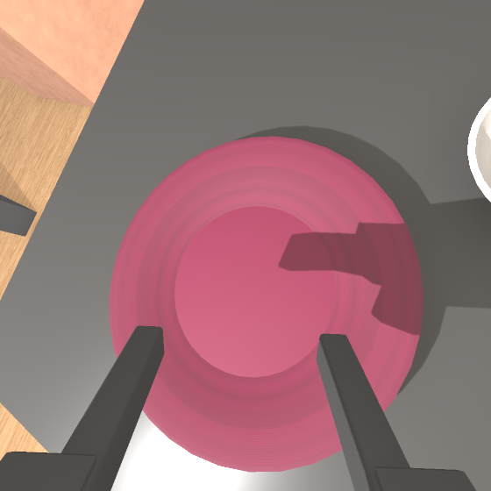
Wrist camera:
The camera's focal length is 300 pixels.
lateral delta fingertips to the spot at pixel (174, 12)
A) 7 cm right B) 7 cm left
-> B) 7 cm left
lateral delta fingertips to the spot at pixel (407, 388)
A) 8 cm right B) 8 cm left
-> A) 8 cm right
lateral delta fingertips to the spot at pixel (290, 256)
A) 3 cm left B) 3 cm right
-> B) 3 cm right
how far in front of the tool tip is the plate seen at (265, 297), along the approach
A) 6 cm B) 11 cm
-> A) 6 cm
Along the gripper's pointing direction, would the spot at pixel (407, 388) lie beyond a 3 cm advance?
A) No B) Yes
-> A) No
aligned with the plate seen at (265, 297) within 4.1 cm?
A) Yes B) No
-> A) Yes
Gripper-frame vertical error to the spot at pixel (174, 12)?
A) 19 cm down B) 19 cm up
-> B) 19 cm up
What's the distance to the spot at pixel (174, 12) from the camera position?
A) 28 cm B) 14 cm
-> A) 28 cm
